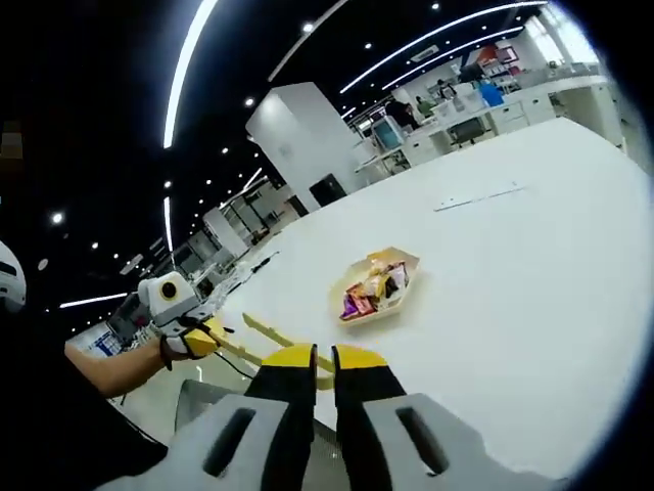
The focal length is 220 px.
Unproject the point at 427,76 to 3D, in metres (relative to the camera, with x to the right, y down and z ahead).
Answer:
(2.749, -4.613, 3.891)

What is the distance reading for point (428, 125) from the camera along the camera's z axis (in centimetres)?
215.9

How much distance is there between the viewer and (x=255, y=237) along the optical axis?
228.48 inches

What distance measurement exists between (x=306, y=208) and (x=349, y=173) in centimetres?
105.3

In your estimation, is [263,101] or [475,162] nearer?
[475,162]

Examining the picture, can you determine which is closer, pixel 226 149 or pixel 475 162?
pixel 475 162

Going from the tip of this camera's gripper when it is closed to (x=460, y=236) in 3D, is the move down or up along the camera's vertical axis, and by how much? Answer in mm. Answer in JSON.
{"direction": "up", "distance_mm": 79}

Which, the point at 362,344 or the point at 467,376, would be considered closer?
the point at 467,376

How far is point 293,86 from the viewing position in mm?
2677

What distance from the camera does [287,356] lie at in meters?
0.093

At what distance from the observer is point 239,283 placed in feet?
3.967

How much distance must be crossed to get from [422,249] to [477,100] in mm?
2249

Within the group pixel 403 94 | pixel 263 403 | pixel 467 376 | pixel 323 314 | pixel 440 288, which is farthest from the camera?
pixel 403 94

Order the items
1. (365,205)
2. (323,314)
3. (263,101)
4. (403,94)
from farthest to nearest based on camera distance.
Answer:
(403,94), (263,101), (365,205), (323,314)

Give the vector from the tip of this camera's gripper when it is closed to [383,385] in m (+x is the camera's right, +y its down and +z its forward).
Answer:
(0.011, -0.002, -0.059)

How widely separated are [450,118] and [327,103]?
7.135 ft

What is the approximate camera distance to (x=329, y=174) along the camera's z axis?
2.913m

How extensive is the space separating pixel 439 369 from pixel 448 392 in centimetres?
3.6

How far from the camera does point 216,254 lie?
18.059ft

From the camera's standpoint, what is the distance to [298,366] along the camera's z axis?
8.4 centimetres

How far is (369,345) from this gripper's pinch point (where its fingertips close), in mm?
230

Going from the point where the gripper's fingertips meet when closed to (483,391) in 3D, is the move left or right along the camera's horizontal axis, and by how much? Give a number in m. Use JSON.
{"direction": "right", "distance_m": 0.162}

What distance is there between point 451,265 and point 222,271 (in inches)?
226.83

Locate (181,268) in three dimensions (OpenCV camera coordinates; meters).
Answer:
(-4.058, 0.576, 5.091)

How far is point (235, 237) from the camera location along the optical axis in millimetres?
5585

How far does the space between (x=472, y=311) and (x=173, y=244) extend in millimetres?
6848

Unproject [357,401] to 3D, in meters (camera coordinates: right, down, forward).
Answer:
(0.011, 0.054, 0.061)
